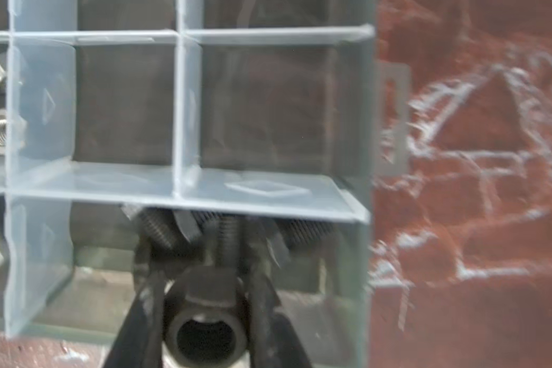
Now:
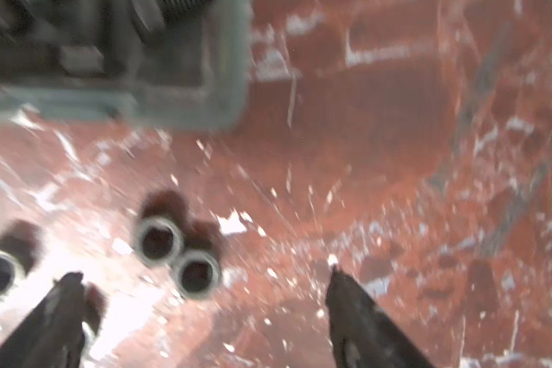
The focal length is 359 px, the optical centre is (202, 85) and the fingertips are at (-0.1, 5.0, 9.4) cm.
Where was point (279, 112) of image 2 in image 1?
[391, 316]
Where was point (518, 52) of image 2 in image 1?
out of view
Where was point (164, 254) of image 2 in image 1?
out of view
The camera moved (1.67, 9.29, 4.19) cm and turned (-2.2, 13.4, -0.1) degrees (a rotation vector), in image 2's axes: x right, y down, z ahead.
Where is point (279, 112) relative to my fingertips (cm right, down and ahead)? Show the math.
Same point in image 1: (391, 316)
Lens distortion: small, but non-square pixels can throw off triangulation
Estimated depth ≈ 16.5 cm
Right of the camera ≈ 3.6 cm
Down from the camera ≈ 1.1 cm
From the fingertips = (right, down, depth) − fingertips = (3.6, 1.1, 16.5) − (-0.1, 5.0, 9.4) = (3.7, -3.9, 7.1) cm
Would the fingertips close on that exact spot? no
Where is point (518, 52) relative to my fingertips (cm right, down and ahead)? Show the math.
Same point in image 1: out of view, so can't triangulate
Estimated depth ≈ 17.4 cm
Right of the camera ≈ 15.5 cm
Down from the camera ≈ -1.5 cm
From the fingertips = (right, down, depth) − fingertips = (15.5, -1.5, 17.4) − (-0.1, 5.0, 9.4) = (15.6, -6.5, 8.0) cm
Would the fingertips close on that exact spot? no
